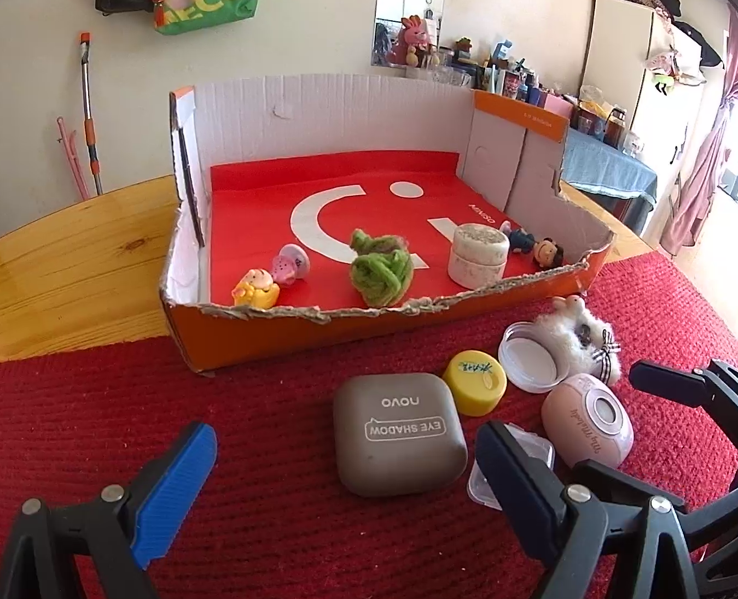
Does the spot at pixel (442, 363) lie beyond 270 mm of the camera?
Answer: no
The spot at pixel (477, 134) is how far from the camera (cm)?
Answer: 31.2
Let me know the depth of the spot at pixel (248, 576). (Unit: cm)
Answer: 7.8
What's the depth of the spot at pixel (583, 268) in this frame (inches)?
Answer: 6.0
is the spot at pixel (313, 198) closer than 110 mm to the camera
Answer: no
